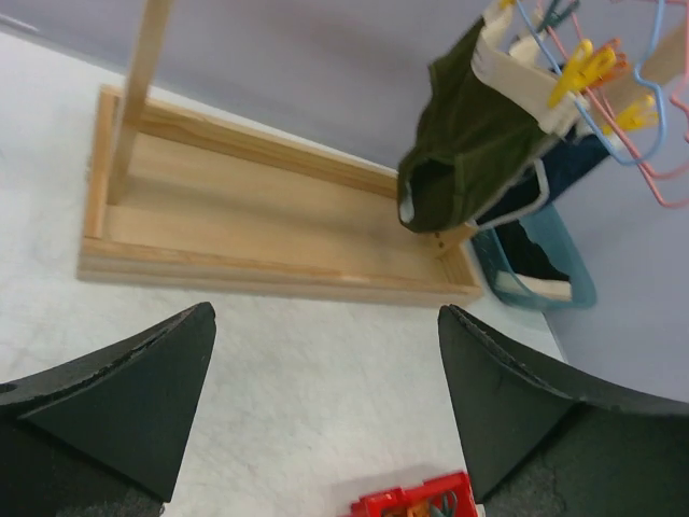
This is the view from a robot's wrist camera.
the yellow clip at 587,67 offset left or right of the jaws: Right 20.2 centimeters
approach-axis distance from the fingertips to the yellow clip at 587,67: 26.4 centimeters
